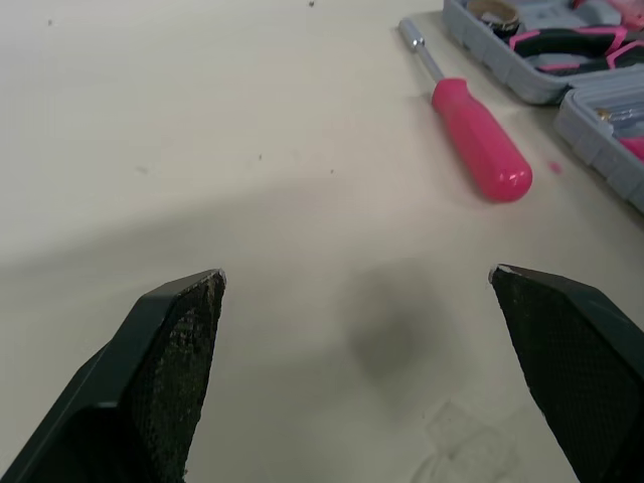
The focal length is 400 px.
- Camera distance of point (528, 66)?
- 21.5 centimeters
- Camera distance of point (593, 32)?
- 25.3 centimeters
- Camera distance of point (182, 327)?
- 7.3 centimeters
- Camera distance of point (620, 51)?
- 24.3 centimeters
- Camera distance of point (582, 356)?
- 6.7 centimeters
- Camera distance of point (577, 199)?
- 18.0 centimeters
